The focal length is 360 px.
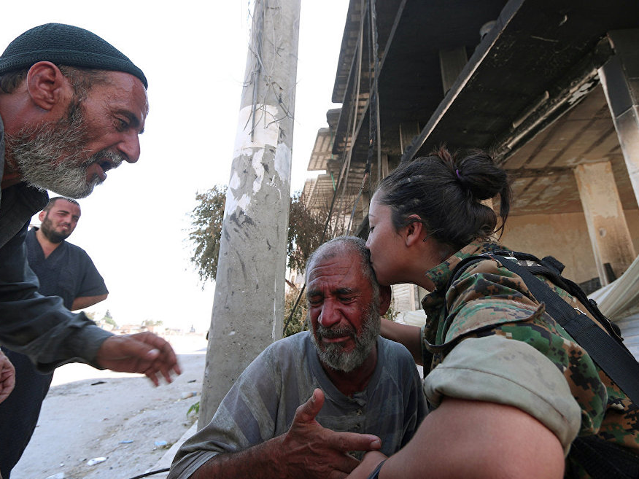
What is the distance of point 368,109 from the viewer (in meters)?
7.44

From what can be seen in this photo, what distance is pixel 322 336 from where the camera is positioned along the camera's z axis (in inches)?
70.9

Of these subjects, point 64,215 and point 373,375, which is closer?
point 373,375

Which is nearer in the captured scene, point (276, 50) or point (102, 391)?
point (276, 50)

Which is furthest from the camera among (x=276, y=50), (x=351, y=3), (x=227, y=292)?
(x=351, y=3)

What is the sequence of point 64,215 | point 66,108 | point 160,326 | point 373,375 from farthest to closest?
point 160,326 → point 64,215 → point 373,375 → point 66,108

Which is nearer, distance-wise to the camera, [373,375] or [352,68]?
[373,375]

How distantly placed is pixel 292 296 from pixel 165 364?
679cm

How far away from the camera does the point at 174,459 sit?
1552 mm

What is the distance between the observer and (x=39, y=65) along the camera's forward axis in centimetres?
143

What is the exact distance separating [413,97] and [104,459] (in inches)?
313

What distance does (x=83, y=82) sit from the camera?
1.53m

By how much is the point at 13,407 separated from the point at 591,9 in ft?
19.4

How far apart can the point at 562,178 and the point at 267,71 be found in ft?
26.9

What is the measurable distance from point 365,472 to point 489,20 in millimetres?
6964

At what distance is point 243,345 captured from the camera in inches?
84.2

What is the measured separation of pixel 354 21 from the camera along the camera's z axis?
793cm

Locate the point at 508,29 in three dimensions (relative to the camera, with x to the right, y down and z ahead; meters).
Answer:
(1.94, -2.15, 3.74)

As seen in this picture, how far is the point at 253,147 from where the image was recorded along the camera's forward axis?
97.7 inches

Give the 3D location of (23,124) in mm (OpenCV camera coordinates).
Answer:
(-1165, -454, 1435)

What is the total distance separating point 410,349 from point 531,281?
1121 mm

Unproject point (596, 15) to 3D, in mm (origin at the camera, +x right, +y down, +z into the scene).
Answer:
(2669, -2157, 3516)

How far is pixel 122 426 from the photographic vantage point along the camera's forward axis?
5.45m
